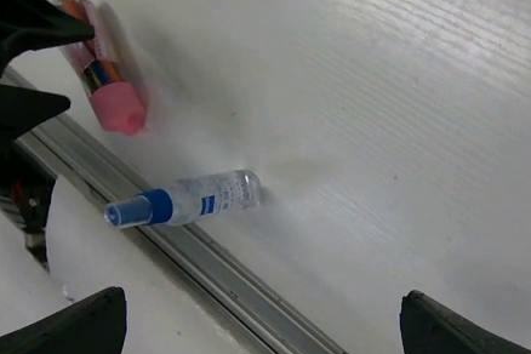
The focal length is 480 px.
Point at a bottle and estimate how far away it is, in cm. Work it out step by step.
Location: (184, 200)
Endpoints: (178, 180), (189, 223)
Size in the image = sqrt((189 - 178)^2 + (223 - 180)^2) = 44 px
True size: about 3.0 cm
Depth = focal length * true size / size in the image = 480 * 3.0 / 44 = 32.7 cm
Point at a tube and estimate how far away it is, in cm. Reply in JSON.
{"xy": [106, 79], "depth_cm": 42.0}
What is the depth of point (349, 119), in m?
0.33
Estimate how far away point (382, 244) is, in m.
0.33
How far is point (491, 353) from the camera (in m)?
0.09
